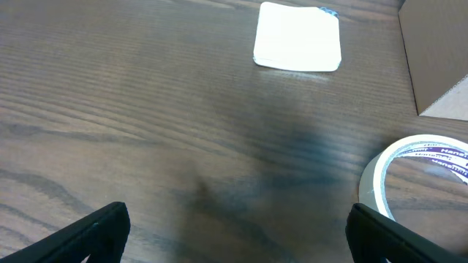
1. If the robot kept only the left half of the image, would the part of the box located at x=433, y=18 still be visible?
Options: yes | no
no
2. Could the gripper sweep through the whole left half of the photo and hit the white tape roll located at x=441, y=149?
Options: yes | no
no
